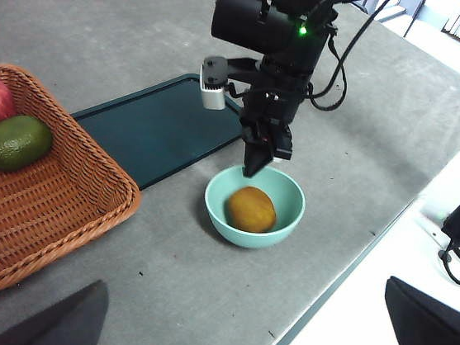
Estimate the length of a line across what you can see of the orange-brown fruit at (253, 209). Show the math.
Real size ≈ 5.7 cm
Edge pixels: (228, 215), (273, 206)
Size in the image = sqrt((273 - 228)^2 + (215 - 206)^2) = 46 px
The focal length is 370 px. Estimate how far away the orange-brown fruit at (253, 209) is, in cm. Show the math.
Distance from the camera = focal length * real size / size in the image = 370 * 5.7 / 46 = 45.8 cm
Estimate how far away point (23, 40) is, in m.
0.628
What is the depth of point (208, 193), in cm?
45.1
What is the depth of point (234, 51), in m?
0.756
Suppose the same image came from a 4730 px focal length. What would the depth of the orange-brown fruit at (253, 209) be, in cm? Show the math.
Distance from the camera = focal length * real size / size in the image = 4730 * 5.7 / 46 = 586.1 cm
